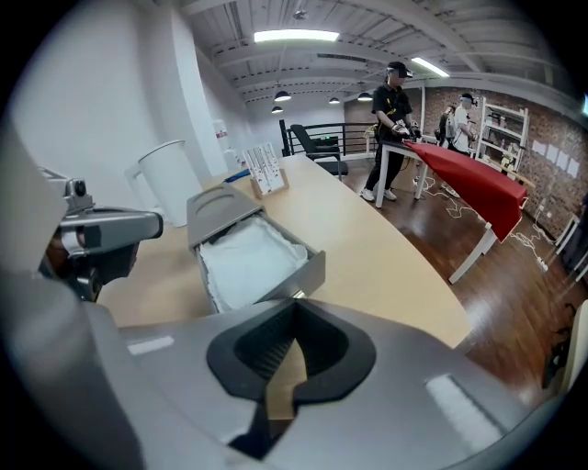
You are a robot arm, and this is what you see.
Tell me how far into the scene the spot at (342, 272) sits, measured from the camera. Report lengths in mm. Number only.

169

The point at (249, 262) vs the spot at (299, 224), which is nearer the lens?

point at (249, 262)

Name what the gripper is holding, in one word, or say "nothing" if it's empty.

Nothing

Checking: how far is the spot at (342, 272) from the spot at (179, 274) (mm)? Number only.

275

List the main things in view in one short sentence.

A pale tabletop with a grey container and a white pitcher-like object, a table with a red cloth, two people, a black chair and a shelf are in view.

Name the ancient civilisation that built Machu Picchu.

The Inca

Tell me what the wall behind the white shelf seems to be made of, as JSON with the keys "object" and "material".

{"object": "wall behind the white shelf", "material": "brick"}

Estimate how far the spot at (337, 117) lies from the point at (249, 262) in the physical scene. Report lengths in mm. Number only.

6590

